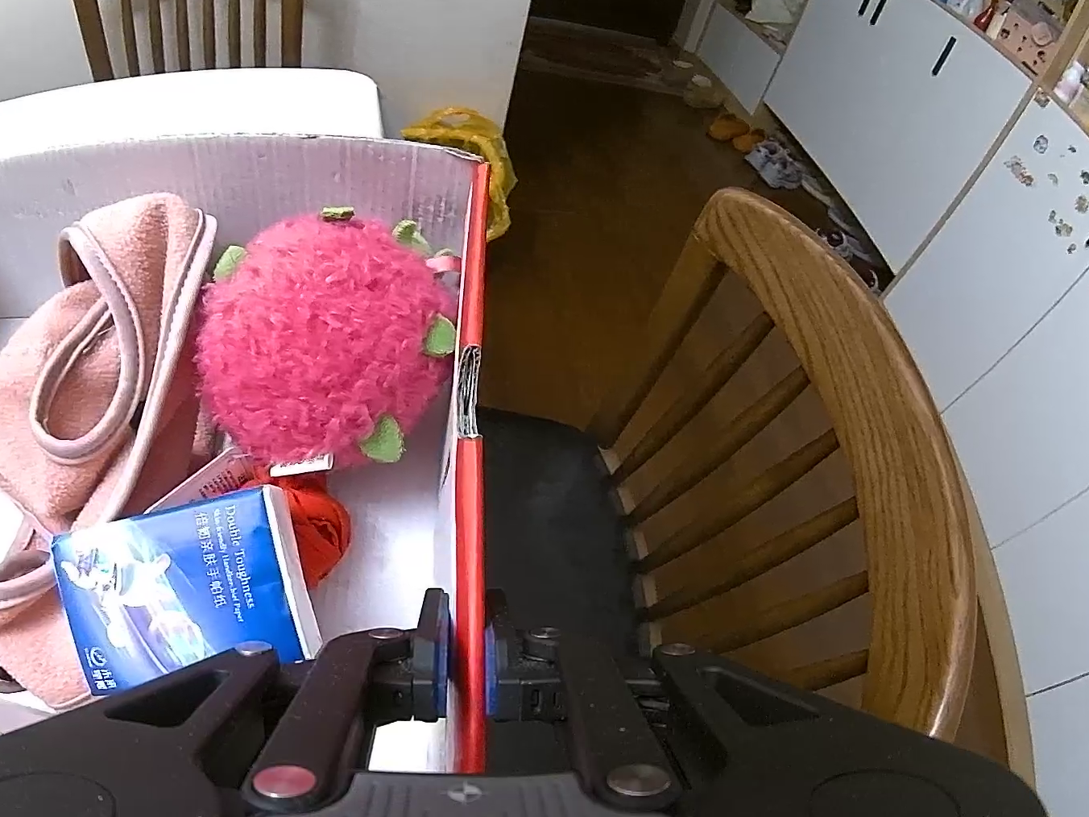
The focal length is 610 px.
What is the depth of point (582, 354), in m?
1.240
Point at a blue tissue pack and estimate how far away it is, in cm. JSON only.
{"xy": [167, 590], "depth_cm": 14.9}
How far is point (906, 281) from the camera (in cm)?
133.6
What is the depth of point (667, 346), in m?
0.525
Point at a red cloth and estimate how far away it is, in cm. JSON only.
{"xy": [323, 528], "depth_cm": 20.1}
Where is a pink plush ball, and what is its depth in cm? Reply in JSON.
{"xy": [309, 342], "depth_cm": 16.7}
